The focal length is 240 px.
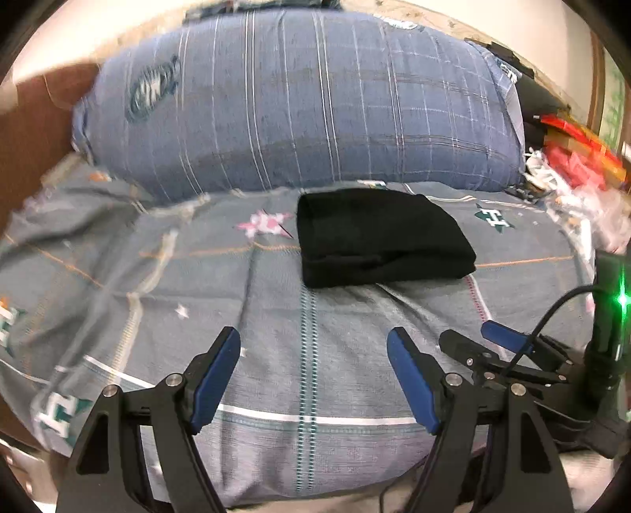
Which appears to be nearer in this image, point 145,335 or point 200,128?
point 145,335

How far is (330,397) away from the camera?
196mm

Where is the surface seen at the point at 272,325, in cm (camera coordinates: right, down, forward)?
(-4.2, 6.2, 24.1)

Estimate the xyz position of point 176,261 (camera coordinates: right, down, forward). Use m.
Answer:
(-0.200, -0.007, 0.314)

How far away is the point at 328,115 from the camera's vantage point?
43.4 cm

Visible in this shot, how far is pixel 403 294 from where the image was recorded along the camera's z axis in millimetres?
260

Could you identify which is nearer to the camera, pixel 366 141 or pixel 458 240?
pixel 458 240

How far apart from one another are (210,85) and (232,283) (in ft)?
1.399

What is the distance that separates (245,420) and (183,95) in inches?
22.83

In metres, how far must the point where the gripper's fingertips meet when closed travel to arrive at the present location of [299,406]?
0.109

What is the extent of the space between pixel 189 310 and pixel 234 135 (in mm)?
366

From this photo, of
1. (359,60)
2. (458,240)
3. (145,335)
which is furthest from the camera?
(359,60)

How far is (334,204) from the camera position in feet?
0.975

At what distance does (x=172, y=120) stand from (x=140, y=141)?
0.094m

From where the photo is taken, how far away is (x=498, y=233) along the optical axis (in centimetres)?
34.9

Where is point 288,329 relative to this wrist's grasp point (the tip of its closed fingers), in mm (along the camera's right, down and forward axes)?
(-25, 30, 108)

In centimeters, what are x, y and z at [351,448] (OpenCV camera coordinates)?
(3.3, 16.3, 16.9)

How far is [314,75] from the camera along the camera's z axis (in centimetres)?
39.3

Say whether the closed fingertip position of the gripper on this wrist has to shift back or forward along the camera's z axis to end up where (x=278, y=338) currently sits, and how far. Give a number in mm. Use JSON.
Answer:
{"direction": "forward", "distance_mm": 101}

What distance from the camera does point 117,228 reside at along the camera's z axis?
0.354 m

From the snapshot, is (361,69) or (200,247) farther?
(361,69)

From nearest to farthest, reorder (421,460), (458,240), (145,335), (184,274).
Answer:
(421,460) → (145,335) → (458,240) → (184,274)

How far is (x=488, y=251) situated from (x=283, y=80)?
1.647 ft

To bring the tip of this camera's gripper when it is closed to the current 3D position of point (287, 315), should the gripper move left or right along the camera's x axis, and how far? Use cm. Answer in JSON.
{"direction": "left", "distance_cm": 2.7}

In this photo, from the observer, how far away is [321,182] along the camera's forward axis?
0.512 meters

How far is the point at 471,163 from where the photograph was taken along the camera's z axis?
50.4 cm

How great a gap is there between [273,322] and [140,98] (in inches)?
22.55
